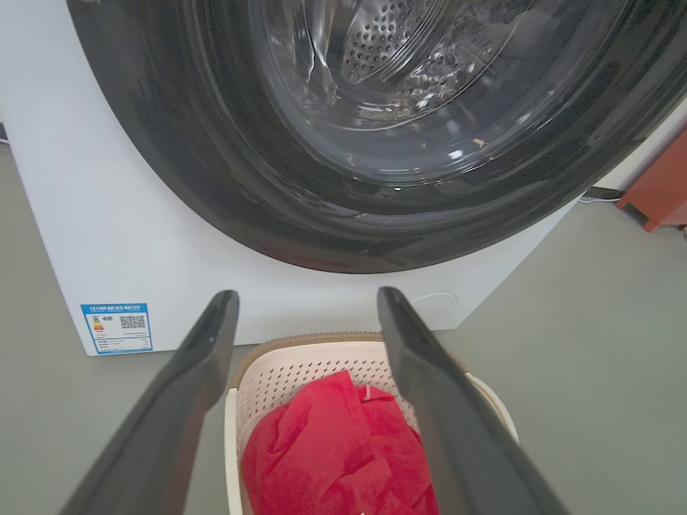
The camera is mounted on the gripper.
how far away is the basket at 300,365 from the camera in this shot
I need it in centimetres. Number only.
38.2
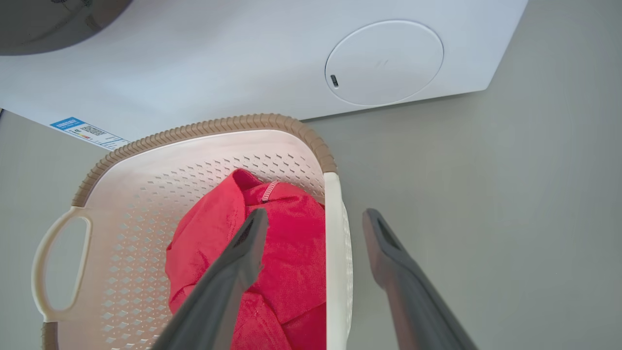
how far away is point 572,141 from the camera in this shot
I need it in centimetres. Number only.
21.8
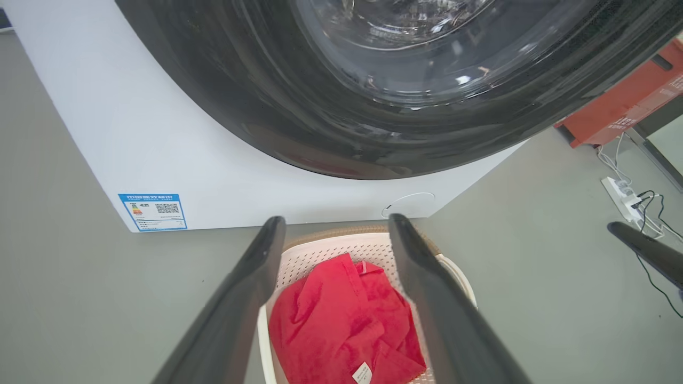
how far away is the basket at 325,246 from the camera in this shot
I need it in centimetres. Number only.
35.7
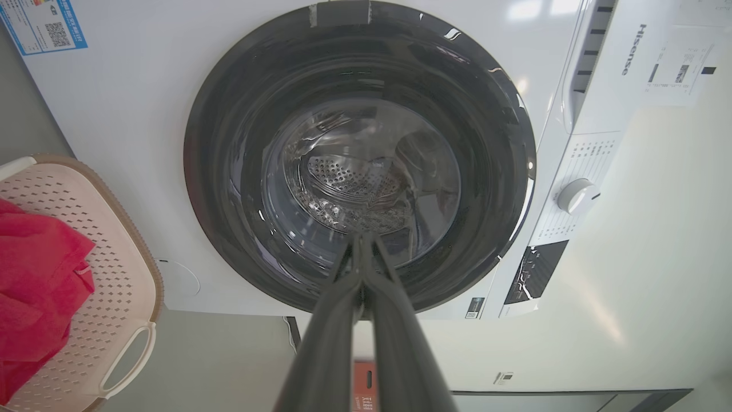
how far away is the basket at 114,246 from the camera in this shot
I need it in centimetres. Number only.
35.9
